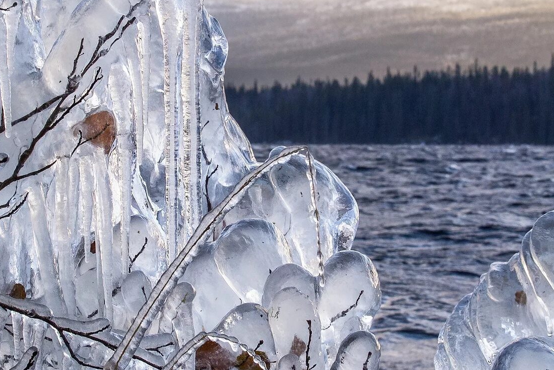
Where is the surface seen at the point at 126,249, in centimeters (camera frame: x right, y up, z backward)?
(-58, -25, -374)

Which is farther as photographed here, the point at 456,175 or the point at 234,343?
the point at 456,175

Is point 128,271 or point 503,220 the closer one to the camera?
point 128,271

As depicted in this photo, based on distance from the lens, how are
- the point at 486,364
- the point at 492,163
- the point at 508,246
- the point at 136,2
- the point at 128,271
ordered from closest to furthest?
the point at 136,2, the point at 128,271, the point at 486,364, the point at 508,246, the point at 492,163

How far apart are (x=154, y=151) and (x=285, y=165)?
0.92 m

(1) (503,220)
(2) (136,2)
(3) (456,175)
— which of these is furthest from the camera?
(3) (456,175)

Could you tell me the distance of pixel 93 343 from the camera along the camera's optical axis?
3678 mm

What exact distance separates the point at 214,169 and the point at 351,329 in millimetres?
2108

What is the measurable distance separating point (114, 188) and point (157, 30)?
85cm

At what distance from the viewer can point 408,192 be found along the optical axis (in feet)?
119

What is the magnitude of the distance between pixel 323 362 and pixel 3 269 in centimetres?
145

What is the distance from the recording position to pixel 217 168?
6.14 metres

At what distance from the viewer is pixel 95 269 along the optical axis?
4367mm

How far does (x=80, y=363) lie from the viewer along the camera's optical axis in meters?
3.33

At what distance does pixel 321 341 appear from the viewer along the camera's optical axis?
3933 mm

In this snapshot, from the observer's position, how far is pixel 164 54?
12.3ft

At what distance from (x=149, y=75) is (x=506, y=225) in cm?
2328

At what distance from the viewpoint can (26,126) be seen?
3625mm

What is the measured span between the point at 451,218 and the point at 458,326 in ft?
74.2

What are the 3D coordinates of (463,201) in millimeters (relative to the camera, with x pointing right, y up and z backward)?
(6371, -562, -32935)

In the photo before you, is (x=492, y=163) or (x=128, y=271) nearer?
(x=128, y=271)

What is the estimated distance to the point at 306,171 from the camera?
5.05 metres

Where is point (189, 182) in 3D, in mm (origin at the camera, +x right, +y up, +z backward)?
(-349, 12, -3855)
